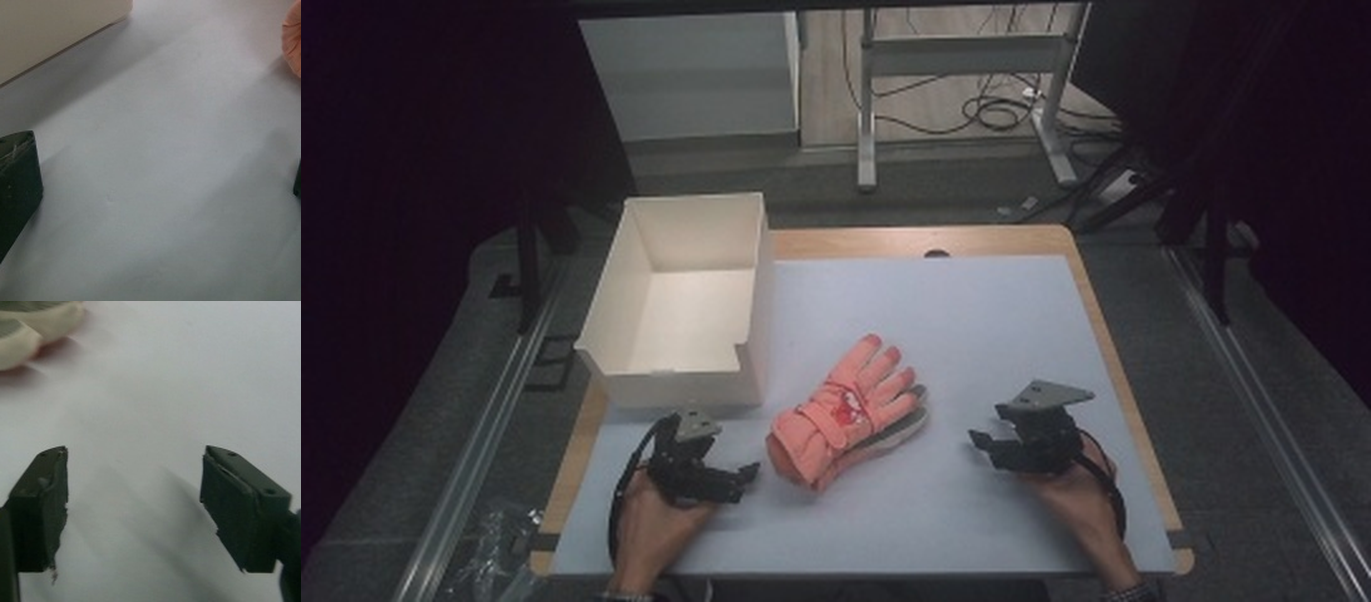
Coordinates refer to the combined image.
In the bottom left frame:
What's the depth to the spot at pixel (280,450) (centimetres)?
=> about 10.6 centimetres
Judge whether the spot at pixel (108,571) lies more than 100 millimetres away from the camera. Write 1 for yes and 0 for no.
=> 0
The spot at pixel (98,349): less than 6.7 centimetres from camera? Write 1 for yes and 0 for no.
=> 0
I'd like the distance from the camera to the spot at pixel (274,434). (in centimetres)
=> about 10.9 centimetres
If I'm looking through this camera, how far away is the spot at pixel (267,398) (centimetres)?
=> about 11.7 centimetres
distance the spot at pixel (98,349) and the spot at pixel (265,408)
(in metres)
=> about 0.073 metres
